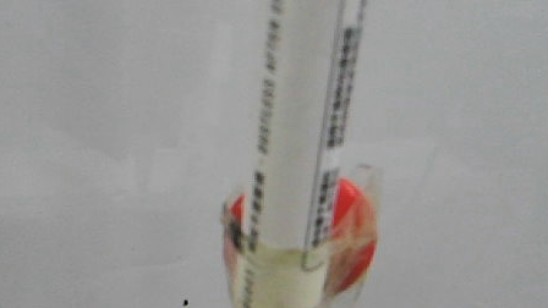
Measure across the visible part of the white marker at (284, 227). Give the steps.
Real span ≈ 1.3 cm
Edge pixels: (243, 223), (328, 233)
Span in the image = √((328 − 243)² + (233 − 223)²) = 86 px
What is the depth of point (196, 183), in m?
0.169
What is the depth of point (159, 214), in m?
0.170
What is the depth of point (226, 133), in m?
0.164
